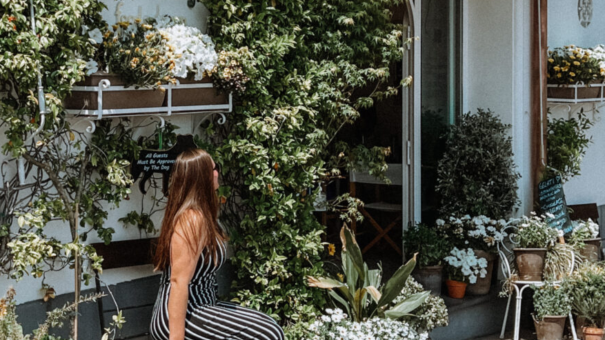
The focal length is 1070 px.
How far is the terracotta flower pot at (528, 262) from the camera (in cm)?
891.4
